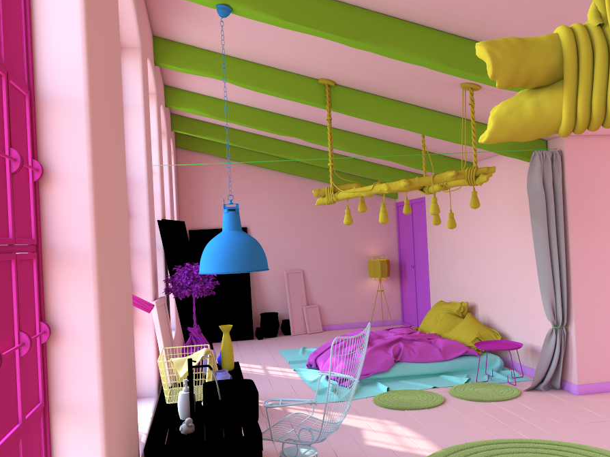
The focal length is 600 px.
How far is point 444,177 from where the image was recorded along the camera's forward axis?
585 cm

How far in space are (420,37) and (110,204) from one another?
303 cm

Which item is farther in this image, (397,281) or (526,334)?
(397,281)

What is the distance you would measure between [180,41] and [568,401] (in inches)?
224

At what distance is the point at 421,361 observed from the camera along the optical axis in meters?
7.98

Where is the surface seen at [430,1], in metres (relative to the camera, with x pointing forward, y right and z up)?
(4.34, 0.90, 1.63)

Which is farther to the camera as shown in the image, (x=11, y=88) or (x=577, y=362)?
(x=577, y=362)

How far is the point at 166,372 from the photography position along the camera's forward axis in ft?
15.5

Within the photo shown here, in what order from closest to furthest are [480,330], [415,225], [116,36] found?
[116,36] < [480,330] < [415,225]

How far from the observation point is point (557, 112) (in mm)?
1072

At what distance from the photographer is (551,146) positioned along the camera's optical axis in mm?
7062

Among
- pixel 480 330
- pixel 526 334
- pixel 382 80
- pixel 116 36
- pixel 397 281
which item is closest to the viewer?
pixel 116 36

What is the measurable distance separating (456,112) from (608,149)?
181 centimetres

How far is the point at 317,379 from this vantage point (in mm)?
8068

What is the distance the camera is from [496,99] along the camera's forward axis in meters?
6.10

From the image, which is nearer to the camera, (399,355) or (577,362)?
(577,362)

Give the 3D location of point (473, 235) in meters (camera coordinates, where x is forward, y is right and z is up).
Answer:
(9.19, 2.57, -0.12)

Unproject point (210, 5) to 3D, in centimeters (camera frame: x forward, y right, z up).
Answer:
(458, -71, 168)

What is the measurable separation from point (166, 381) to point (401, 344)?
4.29 meters

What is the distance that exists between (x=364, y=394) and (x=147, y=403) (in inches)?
130

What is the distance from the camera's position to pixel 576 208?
6.81 m

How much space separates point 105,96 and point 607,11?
2.23 m

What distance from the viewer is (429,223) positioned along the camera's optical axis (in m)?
11.0
